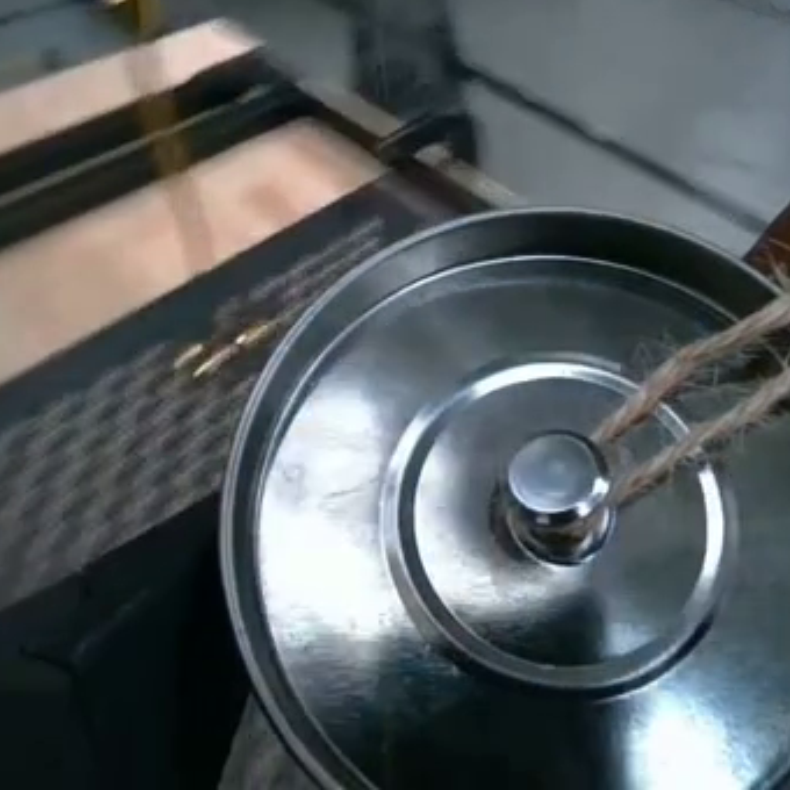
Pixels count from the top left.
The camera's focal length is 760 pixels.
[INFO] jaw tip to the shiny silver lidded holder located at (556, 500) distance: 3 cm
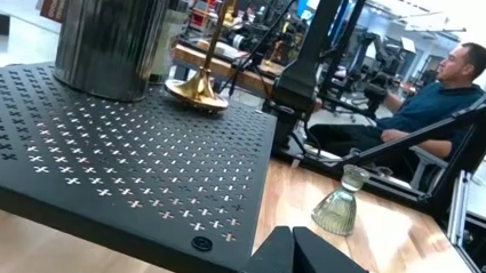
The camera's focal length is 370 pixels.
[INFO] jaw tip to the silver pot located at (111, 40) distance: 26 cm
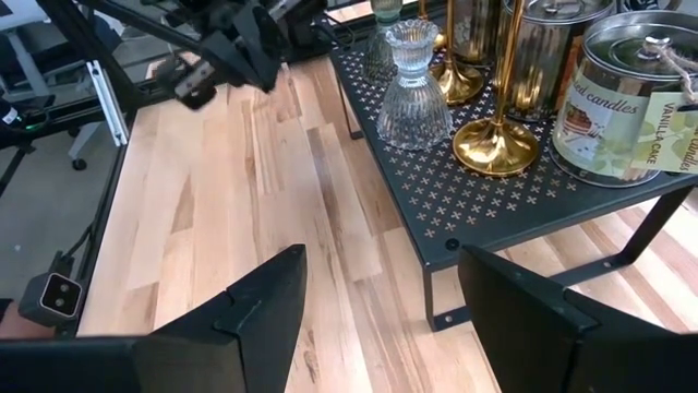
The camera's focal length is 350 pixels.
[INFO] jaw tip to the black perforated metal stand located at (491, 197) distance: 18 cm
